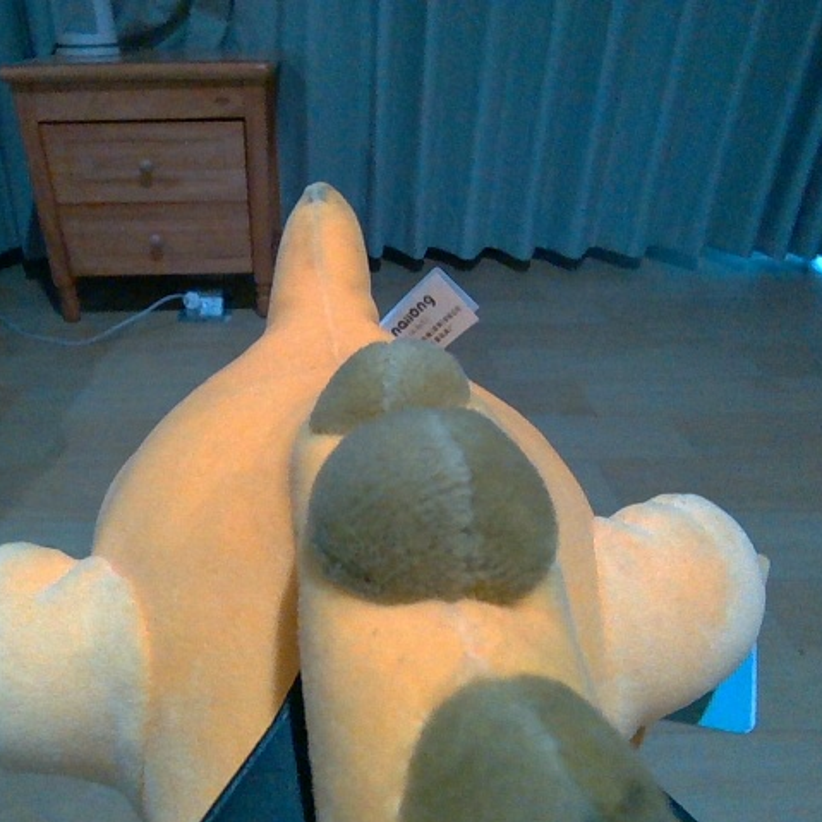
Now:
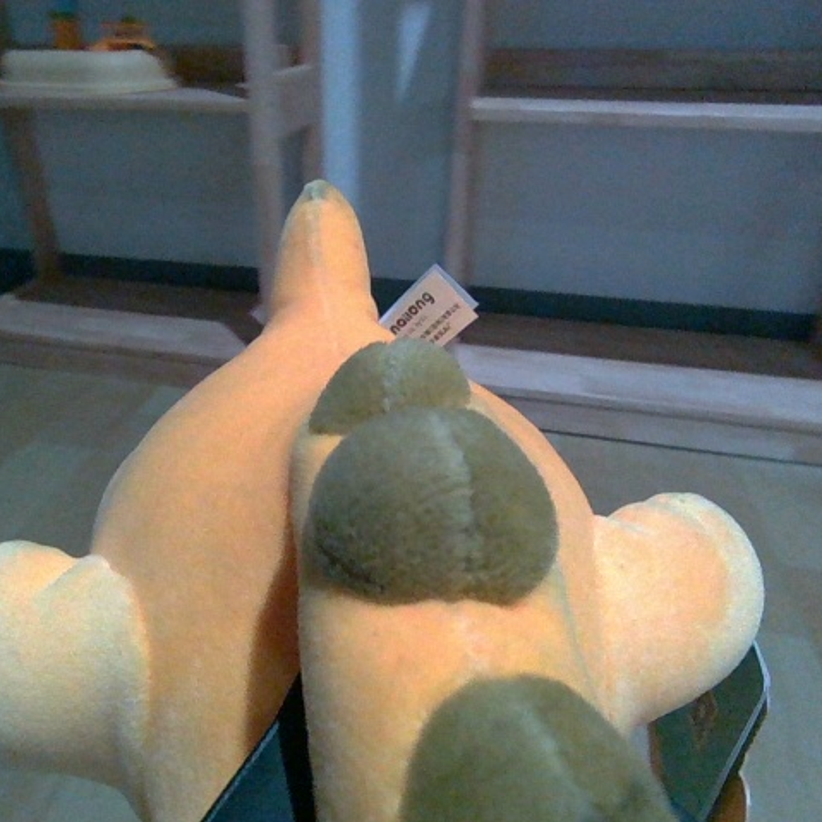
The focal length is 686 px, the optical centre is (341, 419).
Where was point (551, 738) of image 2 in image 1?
on the gripper
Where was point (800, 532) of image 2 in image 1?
[802, 531]
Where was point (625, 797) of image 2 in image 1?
on the gripper
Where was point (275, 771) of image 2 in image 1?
on the gripper
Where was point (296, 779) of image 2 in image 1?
on the gripper
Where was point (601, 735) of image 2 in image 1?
on the gripper
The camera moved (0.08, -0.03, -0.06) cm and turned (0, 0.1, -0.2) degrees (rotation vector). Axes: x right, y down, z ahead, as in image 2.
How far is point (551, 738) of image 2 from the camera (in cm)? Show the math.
Match in image 1: it moves with the camera, so can't triangulate
Estimated depth ≈ 5.6 cm
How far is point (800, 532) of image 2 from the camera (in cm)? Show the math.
Match in image 1: (802, 531)
Lens distortion: small
Without the rotation = (802, 531) rotated by (0, -0.1, 0.2) degrees = (800, 532)
Shift in x = 800 - 800 = 0 px, too small to triangulate
Estimated depth ≈ 85.0 cm
